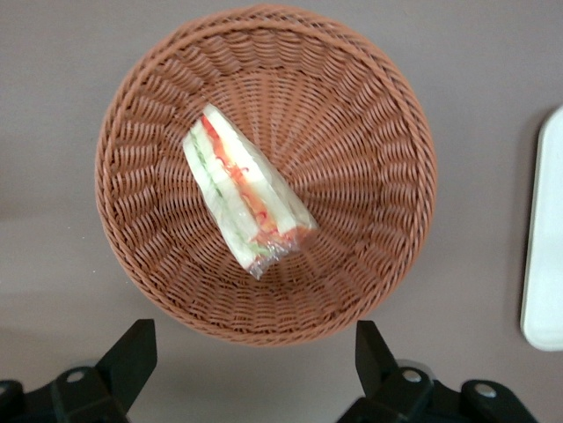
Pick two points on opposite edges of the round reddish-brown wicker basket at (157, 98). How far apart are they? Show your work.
Physical span ≈ 28.8 cm
Opposite edges: (102, 223), (428, 130)
Span in the image = √((428 − 102)² + (223 − 130)²) = 339 px
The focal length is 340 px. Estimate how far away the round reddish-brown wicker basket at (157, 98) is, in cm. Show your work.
Distance = focal length × physical span ÷ span in the image = 340 × 28.8 ÷ 339 = 28.9 cm
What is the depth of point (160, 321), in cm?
37.9
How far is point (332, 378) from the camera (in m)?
0.40
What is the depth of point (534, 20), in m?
0.31
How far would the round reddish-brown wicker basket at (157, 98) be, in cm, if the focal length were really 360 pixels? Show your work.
Distance = focal length × physical span ÷ span in the image = 360 × 28.8 ÷ 339 = 30.6 cm
